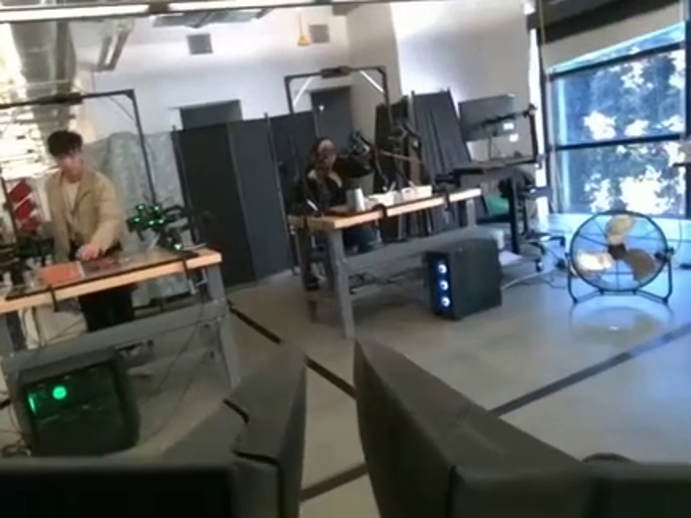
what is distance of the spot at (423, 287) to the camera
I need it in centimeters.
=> About 402.4 centimeters.
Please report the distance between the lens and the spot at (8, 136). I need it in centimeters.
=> 379.0 centimeters or so.
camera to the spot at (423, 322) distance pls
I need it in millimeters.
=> The camera is 3762 millimeters from the spot at (423, 322).
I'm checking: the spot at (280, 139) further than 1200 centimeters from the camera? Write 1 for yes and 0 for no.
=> 0
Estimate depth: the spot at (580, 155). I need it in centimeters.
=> It's 529.6 centimeters away.
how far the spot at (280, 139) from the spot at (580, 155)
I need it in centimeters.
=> It's about 291.5 centimeters.
